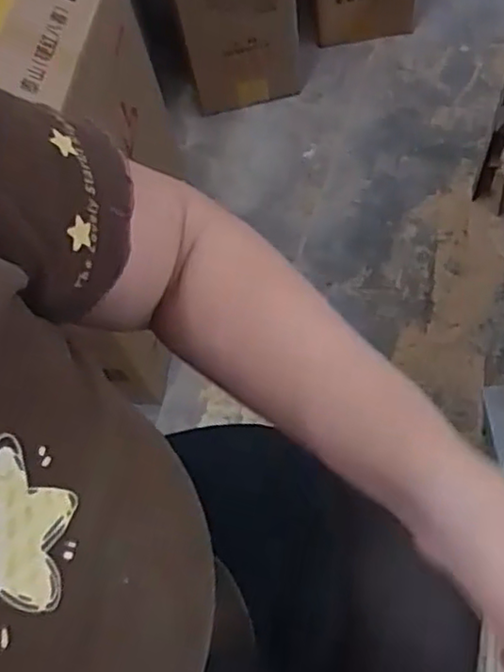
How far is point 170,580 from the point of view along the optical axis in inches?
9.28

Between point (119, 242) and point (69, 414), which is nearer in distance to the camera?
point (69, 414)

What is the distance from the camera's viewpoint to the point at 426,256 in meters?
1.27

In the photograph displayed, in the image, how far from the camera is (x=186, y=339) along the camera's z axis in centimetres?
32.7

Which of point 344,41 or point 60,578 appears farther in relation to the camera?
point 344,41

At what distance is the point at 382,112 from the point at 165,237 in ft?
4.38

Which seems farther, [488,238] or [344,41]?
[344,41]

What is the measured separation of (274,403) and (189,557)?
0.08 metres

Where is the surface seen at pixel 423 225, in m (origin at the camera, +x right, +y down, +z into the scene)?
(0.359, -0.231, 1.293)

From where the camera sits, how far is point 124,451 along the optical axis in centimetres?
23.4

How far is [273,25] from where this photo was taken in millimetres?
1305

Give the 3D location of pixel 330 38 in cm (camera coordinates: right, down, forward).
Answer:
(20.3, -77.5, 156.7)

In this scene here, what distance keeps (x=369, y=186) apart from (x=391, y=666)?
1.03m

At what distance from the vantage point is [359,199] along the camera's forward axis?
4.311 feet

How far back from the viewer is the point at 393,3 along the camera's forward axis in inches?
58.57

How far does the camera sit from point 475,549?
25.7cm

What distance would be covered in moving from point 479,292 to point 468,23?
30.02 inches

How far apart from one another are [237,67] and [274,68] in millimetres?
85

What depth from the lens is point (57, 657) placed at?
0.650ft

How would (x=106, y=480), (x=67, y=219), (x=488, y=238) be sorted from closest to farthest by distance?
(x=106, y=480) → (x=67, y=219) → (x=488, y=238)

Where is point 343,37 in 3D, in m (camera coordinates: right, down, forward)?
(0.237, -0.777, 1.563)

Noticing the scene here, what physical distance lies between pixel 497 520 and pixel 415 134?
4.322 feet

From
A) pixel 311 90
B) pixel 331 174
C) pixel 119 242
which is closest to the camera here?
pixel 119 242
